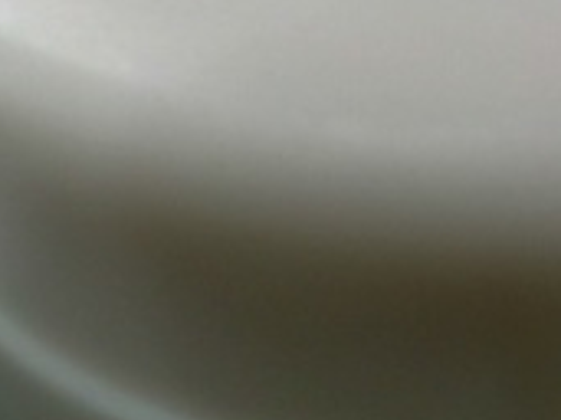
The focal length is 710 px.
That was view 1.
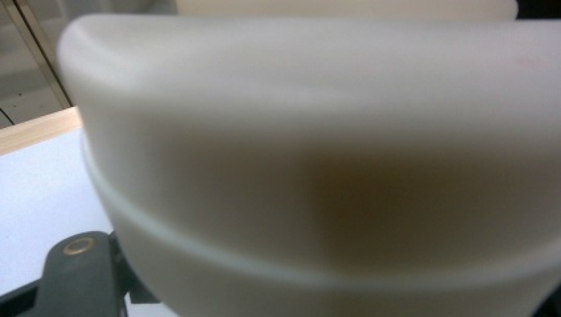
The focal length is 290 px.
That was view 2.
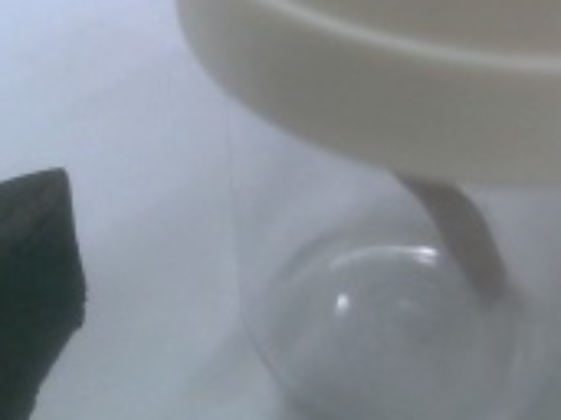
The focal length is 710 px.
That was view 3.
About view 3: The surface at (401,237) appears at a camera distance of 18.5 cm.
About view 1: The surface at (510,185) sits 4.7 cm from the camera.
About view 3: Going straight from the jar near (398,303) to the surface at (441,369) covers 1.9 cm.
